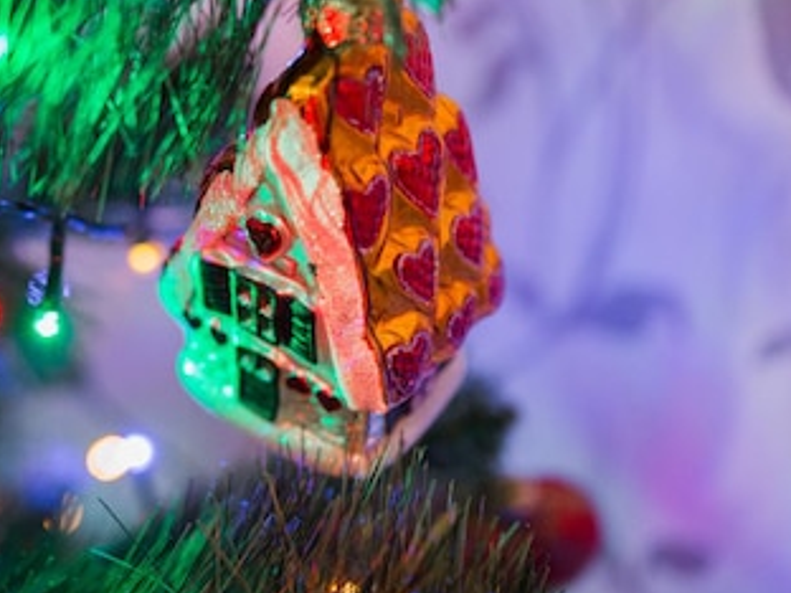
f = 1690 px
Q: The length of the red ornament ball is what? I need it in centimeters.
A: 3.3 cm or so.
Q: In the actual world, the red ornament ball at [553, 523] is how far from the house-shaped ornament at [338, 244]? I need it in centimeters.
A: Roughly 21.3 cm.
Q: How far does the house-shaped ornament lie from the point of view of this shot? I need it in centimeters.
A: Around 31.8 cm.
